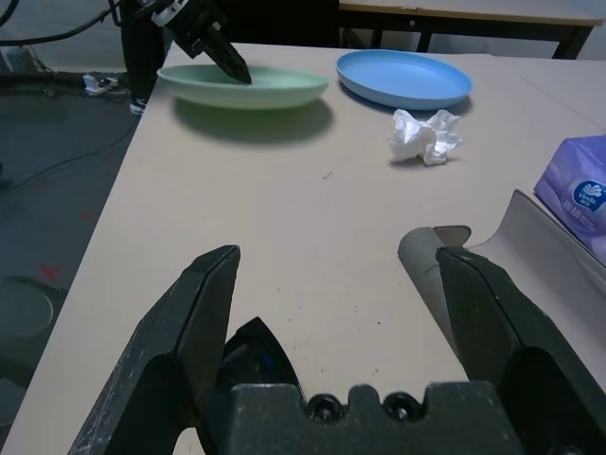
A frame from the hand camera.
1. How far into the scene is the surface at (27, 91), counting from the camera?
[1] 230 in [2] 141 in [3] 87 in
[3]
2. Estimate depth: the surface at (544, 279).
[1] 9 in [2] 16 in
[1]
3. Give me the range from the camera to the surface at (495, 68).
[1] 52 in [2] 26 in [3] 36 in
[2]
